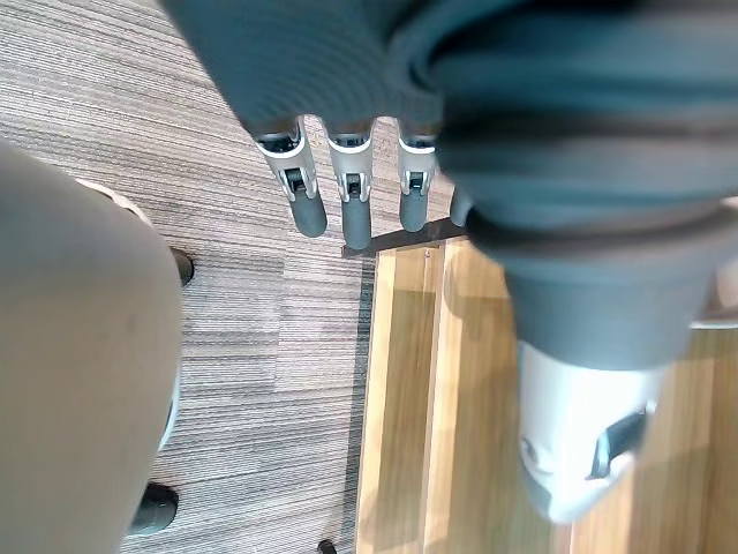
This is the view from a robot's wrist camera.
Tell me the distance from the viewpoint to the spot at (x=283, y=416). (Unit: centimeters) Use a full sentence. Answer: Along the camera's viewing axis, the spot at (x=283, y=416) is 57.1 cm out.
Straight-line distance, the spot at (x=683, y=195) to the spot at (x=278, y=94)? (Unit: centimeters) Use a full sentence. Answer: Taking depth into account, the spot at (x=683, y=195) and the spot at (x=278, y=94) are 7.7 cm apart.
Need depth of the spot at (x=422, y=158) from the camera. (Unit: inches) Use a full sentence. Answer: From the lens, the spot at (x=422, y=158) is about 5.6 in away.
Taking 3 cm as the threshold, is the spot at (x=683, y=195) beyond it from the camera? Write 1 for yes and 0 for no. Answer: 1
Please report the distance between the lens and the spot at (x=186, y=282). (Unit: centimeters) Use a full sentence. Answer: The z-distance from the camera to the spot at (x=186, y=282) is 49.2 cm.
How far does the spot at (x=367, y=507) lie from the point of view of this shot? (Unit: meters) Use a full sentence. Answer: The range from the camera to the spot at (x=367, y=507) is 0.538 m.
